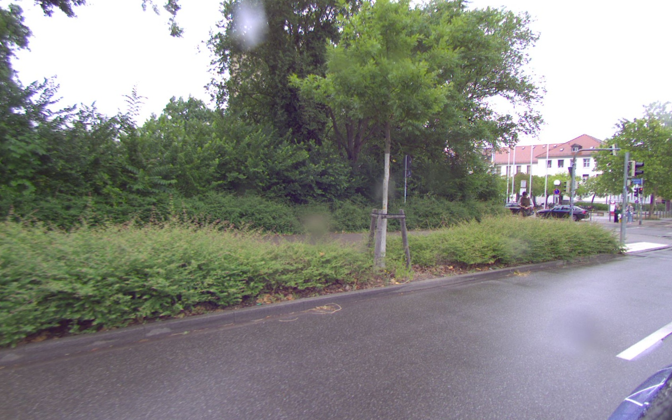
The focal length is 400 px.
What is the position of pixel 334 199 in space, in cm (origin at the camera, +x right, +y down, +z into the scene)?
(-8, -38, 1509)

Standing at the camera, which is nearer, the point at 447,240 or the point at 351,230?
the point at 447,240

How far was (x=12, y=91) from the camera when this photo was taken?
854cm

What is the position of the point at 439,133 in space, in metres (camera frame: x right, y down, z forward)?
(5.27, -3.74, 20.25)

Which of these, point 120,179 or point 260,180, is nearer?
point 120,179

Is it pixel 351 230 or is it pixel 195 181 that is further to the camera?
pixel 351 230

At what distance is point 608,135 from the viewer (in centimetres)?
4421

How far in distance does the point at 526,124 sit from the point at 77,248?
3130 centimetres

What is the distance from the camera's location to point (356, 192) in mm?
18084

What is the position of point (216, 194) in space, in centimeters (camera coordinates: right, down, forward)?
(-353, -43, 1151)

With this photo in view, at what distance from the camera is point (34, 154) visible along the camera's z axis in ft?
29.1

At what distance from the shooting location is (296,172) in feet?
42.1

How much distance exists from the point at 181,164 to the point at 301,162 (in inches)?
192

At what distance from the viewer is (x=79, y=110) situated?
10.8 meters

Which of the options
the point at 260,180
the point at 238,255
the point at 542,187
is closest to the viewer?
the point at 238,255

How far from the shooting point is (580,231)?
11.2 m

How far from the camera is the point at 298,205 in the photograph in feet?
46.1

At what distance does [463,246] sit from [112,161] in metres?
8.62

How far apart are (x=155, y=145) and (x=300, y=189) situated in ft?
16.8

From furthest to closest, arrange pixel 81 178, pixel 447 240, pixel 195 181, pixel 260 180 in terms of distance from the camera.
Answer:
1. pixel 260 180
2. pixel 195 181
3. pixel 81 178
4. pixel 447 240

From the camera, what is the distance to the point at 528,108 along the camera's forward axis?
104 ft

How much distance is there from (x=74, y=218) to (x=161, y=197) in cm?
202

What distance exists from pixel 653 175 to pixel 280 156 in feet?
133
